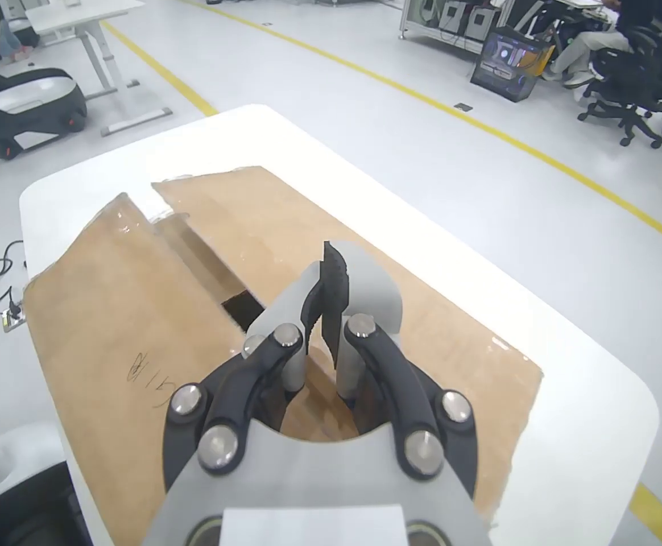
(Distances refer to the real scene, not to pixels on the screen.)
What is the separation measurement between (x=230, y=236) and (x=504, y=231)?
1.459m

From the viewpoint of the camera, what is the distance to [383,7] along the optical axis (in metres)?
3.750

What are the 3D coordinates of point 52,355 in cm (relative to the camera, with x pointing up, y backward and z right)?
(-5.6, -17.2, -18.9)

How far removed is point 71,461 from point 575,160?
2585 millimetres

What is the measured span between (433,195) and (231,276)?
4.756 ft

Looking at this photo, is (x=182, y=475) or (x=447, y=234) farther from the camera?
(x=447, y=234)

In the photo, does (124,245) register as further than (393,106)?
No

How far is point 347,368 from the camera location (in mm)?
85

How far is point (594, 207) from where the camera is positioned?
1.476 metres

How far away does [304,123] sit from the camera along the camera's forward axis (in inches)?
71.94

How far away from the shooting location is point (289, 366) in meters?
0.082

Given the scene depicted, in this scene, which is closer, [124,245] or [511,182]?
[124,245]

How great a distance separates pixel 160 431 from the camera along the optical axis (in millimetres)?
153

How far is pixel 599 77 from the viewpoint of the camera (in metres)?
2.177

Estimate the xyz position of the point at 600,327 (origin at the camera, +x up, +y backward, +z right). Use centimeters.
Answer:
(-22.4, -106.7, 108.9)

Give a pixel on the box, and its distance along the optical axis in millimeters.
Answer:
[143,313], 183 millimeters

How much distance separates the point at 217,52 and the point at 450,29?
7.722 ft

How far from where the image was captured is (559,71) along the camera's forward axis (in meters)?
2.442
